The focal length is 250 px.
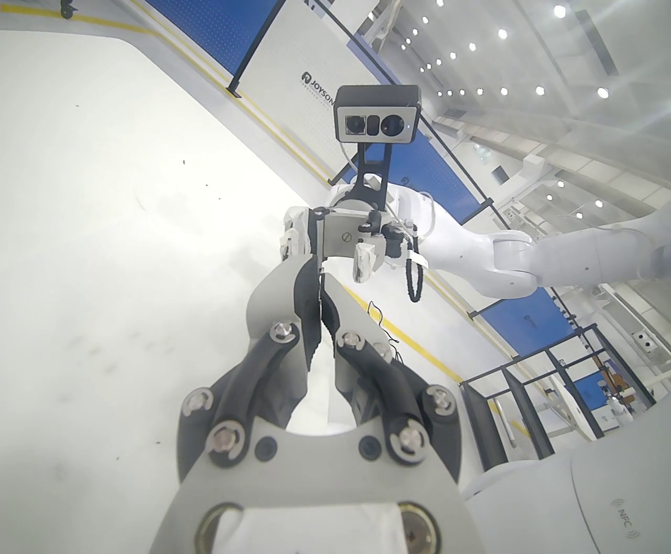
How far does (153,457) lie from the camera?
0.161m

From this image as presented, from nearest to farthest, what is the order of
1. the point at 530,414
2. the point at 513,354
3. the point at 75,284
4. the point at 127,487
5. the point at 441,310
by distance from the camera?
the point at 127,487 → the point at 75,284 → the point at 530,414 → the point at 441,310 → the point at 513,354

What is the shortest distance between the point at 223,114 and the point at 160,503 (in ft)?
8.900

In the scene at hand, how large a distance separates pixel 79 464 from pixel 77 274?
0.137 metres

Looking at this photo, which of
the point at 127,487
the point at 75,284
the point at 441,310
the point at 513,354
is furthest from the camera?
the point at 513,354

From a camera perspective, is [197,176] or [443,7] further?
[443,7]

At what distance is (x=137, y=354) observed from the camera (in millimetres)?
189

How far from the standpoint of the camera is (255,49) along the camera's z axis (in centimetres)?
229.5

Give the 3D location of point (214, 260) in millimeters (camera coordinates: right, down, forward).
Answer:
(-135, -20, 301)

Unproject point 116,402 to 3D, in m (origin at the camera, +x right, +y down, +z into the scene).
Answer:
(-0.144, 0.086, 0.163)

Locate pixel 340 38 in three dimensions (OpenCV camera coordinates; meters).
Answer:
(0.130, -2.178, 2.173)

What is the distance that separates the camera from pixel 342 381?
0.093m

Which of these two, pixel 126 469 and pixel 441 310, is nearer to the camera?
pixel 126 469

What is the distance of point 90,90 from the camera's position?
12.01 inches

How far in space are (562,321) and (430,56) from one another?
6.271 meters

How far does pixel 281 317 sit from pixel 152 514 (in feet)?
0.559

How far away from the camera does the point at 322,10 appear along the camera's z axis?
206.4 centimetres

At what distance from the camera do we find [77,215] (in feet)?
0.700

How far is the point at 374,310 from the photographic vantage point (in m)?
1.964

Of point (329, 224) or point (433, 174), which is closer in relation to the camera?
point (329, 224)

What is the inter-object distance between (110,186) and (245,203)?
193 millimetres

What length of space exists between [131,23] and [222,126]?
283.0 centimetres

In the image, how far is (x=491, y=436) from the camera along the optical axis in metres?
1.880
